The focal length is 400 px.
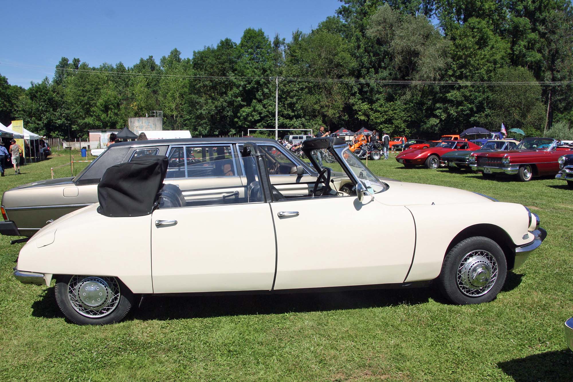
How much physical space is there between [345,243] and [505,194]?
9.36m

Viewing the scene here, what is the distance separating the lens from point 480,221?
3.83 meters

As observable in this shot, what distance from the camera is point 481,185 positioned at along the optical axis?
13344mm

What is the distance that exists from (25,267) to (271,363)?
2333 millimetres

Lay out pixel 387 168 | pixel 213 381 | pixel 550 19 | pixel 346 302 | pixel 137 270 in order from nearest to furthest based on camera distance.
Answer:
1. pixel 213 381
2. pixel 137 270
3. pixel 346 302
4. pixel 387 168
5. pixel 550 19

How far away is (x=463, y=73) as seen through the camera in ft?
147

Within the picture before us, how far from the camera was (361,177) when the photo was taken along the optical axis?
4016 millimetres

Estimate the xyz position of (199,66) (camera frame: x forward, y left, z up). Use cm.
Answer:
(5559, 1219, 1735)

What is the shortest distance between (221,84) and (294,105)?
11.3m

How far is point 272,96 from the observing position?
5103 cm

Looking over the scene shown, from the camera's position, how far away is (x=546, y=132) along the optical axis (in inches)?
1578

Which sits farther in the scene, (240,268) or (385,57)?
(385,57)

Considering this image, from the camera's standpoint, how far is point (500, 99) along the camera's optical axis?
43.3 m

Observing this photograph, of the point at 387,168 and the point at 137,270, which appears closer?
the point at 137,270

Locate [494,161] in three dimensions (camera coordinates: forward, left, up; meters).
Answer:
(14.64, -7.65, 1.07)

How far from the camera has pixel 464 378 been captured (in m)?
2.90

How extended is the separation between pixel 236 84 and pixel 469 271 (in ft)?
167

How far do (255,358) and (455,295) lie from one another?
82.3 inches

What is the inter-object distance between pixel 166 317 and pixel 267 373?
1.43 meters

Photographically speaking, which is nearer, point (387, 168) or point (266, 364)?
point (266, 364)

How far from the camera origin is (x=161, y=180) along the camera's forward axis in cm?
370

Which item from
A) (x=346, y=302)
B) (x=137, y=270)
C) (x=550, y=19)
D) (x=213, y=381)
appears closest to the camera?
(x=213, y=381)

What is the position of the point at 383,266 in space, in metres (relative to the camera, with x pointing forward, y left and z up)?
(3.70, -0.90, -0.70)
